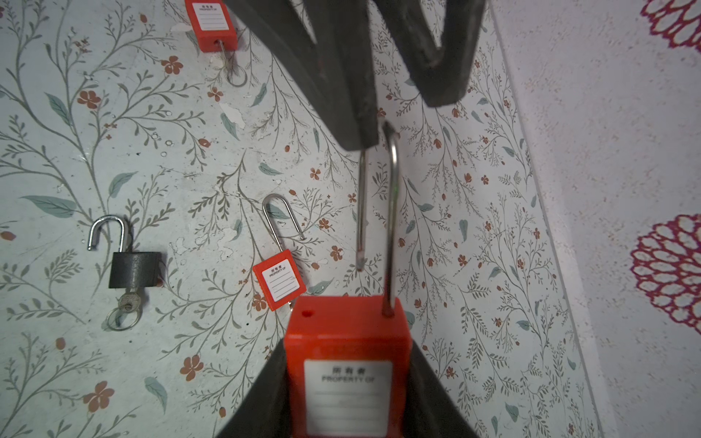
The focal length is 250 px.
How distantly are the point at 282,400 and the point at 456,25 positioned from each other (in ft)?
0.39

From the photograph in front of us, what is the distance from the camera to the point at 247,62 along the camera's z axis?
287mm

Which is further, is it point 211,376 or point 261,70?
point 261,70

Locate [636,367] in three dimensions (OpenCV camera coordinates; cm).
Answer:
(49.4, 24.9, 42.1)

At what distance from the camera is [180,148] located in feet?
0.81

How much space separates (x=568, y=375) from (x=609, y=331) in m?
0.12

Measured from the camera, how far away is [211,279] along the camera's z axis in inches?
9.39

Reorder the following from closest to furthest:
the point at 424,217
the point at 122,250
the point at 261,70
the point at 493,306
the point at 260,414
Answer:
the point at 260,414
the point at 122,250
the point at 261,70
the point at 424,217
the point at 493,306

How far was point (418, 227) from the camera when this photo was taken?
1.136 ft

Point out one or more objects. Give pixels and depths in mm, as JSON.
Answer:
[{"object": "red padlock", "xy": [347, 322], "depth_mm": 77}, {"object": "floral table", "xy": [114, 152], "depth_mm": 224}]

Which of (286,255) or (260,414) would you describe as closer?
(260,414)

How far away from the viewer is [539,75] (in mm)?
488

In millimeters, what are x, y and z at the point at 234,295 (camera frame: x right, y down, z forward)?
(-113, 77, 244)

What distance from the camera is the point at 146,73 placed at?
0.801 feet

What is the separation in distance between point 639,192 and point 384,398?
0.56 m

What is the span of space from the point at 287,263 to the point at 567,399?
51.9cm

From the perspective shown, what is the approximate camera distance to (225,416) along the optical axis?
225mm

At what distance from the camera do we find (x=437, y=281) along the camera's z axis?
0.34 m
